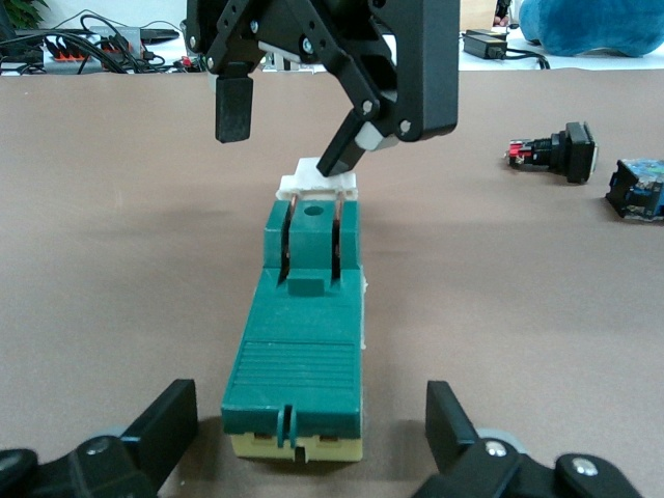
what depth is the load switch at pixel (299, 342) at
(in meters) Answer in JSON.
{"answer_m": 0.140}
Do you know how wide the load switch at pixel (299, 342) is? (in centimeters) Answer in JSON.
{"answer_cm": 4.4}
